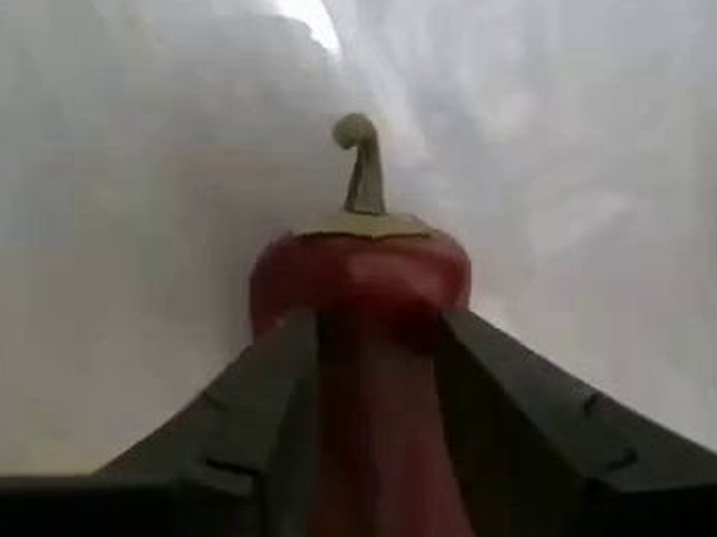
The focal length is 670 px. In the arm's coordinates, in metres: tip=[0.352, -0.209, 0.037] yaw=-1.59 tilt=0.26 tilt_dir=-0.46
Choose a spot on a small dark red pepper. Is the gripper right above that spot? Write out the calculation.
Small dark red pepper: at (358, 288)
Where the gripper would land: (377, 339)
Gap right in the picture: about -0.004 m
Gap up in the picture: about 0.010 m
Picture right, in the arm's axes = (cos(yaw), sin(yaw)) = (cos(-1.59), sin(-1.59)) = (-0.019, -1.000)
Picture up, in the arm's axes = (-sin(yaw), cos(yaw)) = (1.000, -0.019)
Move = gap right * picture right + gap up * picture up = -0.004 * (-0.019, -1.000) + 0.010 * (1.000, -0.019) = (0.010, 0.004) m
Goal = tip + move = (0.352, -0.209) + (0.010, 0.004) = (0.362, -0.205) m
Distance to move = sqrt(0.010^2 + 0.004^2) = 0.011 m
Lined up (within 0.02 m)? 0.011 < 0.02, so yes
